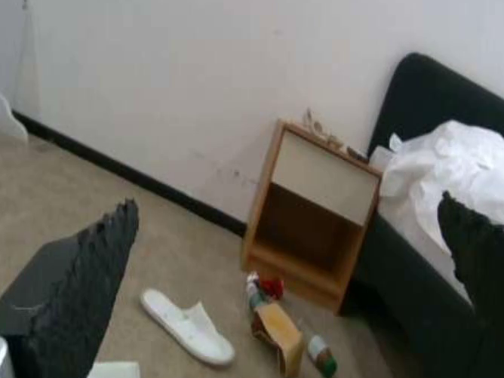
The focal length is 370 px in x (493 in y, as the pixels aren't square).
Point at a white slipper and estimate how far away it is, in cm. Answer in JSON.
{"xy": [190, 326], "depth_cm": 89.1}
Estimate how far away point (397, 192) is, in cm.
117.8
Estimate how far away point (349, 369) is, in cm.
110.3
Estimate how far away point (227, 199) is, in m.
1.641
